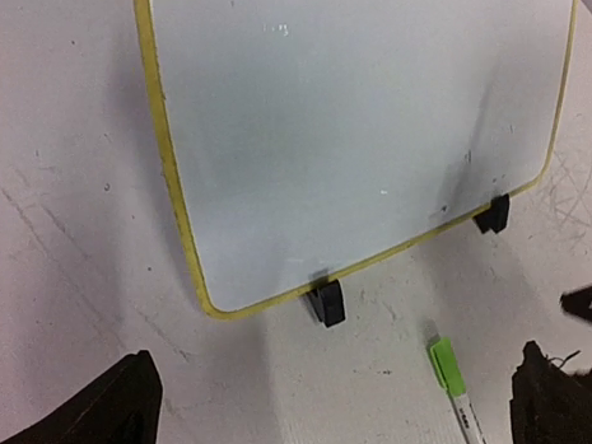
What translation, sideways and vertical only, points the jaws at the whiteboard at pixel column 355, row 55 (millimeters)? Right: 7 millimeters, then up: 46 millimeters
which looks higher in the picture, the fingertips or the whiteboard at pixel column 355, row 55 The whiteboard at pixel column 355, row 55
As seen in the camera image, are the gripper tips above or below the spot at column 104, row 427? Above
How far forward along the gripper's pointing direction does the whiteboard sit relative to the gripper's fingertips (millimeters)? 140 millimeters
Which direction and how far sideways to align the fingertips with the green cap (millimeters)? Right: 68 millimeters
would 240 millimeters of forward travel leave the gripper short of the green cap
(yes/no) No
